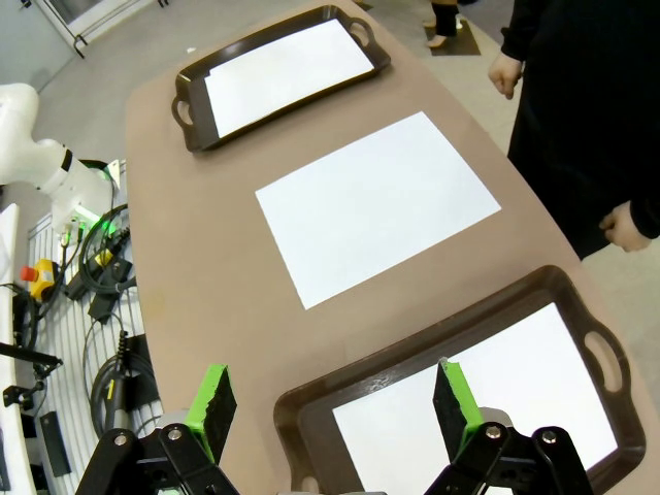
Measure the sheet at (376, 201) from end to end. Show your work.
Real size ≈ 29.5 cm
Edges: (279, 251), (462, 159)
Apparent size = √((462 - 279)² + (251 - 159)²) = 205 px
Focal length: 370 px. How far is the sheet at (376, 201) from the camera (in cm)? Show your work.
Distance from the camera = focal length · real size / apparent size = 370 · 29.5 / 205 = 53.2 cm
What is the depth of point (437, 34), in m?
1.693
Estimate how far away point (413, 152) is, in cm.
52.9
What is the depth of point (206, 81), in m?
0.692
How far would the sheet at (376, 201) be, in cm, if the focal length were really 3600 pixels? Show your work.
Distance from the camera = focal length · real size / apparent size = 3600 · 29.5 / 205 = 518.0 cm
